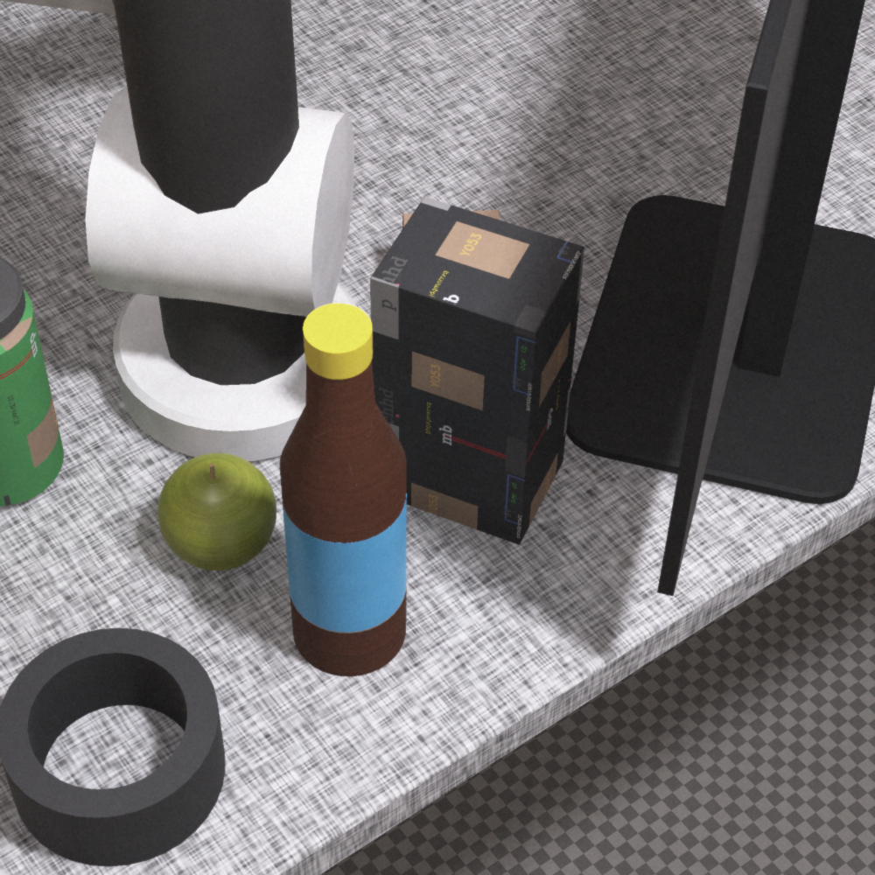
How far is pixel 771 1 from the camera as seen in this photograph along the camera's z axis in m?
0.706

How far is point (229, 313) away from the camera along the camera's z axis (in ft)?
3.336

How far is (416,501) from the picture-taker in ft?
3.428

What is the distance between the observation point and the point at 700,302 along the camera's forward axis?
1.142m

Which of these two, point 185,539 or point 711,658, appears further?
point 711,658

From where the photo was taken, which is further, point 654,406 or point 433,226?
point 654,406

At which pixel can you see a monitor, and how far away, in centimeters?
[775, 371], 110.1 centimeters

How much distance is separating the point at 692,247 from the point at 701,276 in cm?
2.6

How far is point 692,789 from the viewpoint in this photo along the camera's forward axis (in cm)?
176.8

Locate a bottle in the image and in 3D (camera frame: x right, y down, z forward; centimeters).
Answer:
[344, 505], at (-4.3, 3.1, 87.0)

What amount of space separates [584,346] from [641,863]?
0.751m

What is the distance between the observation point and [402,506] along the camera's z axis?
2.958 feet

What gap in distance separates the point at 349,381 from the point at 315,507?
0.076 metres

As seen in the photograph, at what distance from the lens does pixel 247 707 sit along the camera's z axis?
96.5 centimetres

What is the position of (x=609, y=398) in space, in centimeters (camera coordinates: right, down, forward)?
(10.0, -2.3, 109.1)

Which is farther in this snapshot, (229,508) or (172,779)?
(229,508)

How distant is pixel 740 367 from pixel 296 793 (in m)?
0.373

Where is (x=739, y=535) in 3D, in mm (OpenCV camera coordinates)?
(167, 54, 1041)

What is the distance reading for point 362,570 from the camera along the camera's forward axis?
909 mm
